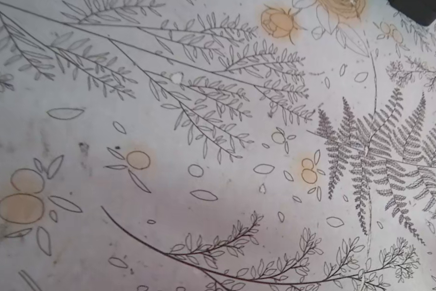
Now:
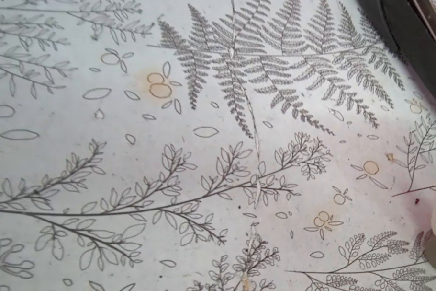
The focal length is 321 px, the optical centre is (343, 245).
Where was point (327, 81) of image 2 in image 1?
[429, 193]
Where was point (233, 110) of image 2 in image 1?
[358, 206]
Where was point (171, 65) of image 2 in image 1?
[321, 154]
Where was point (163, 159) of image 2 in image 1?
[300, 241]
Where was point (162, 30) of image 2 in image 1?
[320, 119]
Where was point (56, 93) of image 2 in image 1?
[235, 162]
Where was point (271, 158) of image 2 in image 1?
[376, 256]
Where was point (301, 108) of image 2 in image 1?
[406, 215]
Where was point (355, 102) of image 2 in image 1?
out of view
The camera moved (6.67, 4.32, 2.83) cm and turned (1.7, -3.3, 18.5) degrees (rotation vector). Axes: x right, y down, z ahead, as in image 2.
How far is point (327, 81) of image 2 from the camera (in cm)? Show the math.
In image 1: (429, 193)
Lens distortion: small, but non-square pixels can throw off triangulation
Estimated depth: about 18.3 cm
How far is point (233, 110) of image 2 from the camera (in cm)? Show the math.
In image 1: (358, 206)
Lens distortion: small, but non-square pixels can throw off triangulation
Estimated depth: about 15.8 cm
